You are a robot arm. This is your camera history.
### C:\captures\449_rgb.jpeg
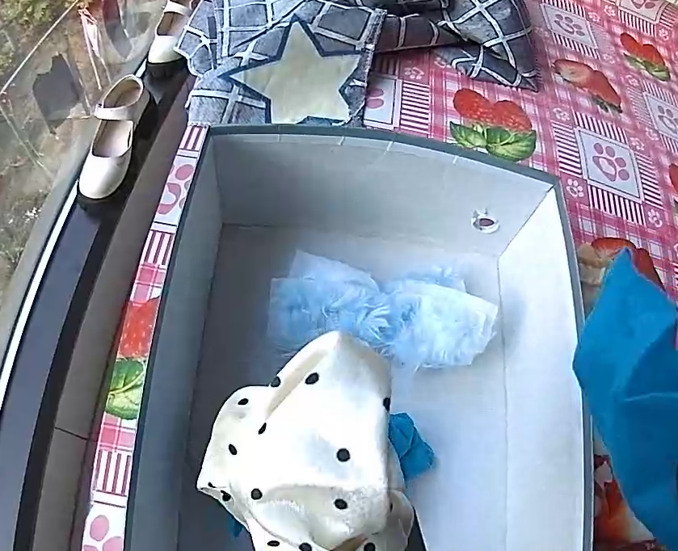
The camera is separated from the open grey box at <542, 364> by 0.259 m.
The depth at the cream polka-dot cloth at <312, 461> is 0.080 m.
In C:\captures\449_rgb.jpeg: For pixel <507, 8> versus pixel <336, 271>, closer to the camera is pixel <336, 271>.
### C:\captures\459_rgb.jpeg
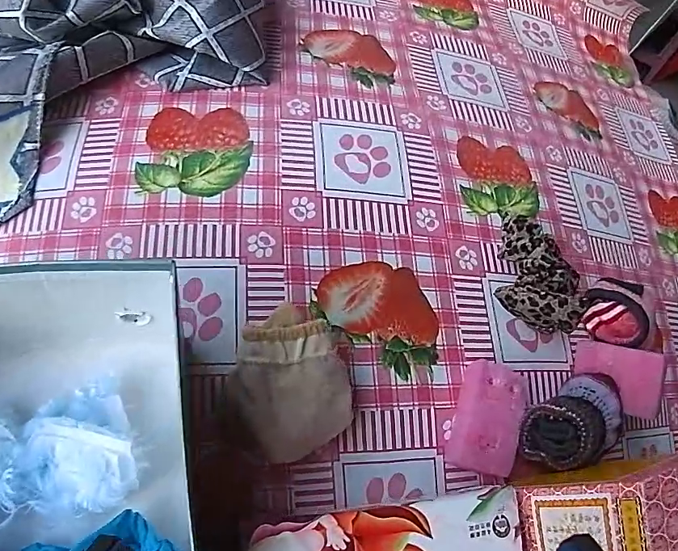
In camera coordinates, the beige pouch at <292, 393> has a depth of 0.254 m.
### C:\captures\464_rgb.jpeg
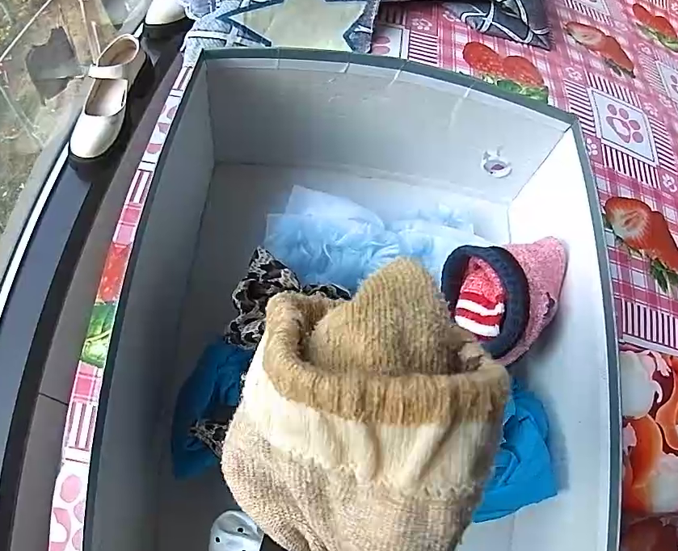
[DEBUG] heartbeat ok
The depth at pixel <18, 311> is 0.617 m.
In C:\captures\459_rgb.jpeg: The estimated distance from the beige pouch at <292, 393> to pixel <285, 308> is 0.047 m.
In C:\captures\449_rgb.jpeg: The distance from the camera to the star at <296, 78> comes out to 0.392 m.
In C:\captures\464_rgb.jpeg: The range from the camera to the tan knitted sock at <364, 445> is 0.072 m.
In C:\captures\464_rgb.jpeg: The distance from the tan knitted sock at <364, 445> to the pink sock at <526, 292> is 0.167 m.
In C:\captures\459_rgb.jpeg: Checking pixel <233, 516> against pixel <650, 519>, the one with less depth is pixel <650, 519>.
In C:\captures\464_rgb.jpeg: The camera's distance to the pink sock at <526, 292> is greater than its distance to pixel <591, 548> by 0.052 m.
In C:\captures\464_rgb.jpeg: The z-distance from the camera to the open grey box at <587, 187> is 0.231 m.
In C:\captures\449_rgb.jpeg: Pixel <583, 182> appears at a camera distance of 0.406 m.
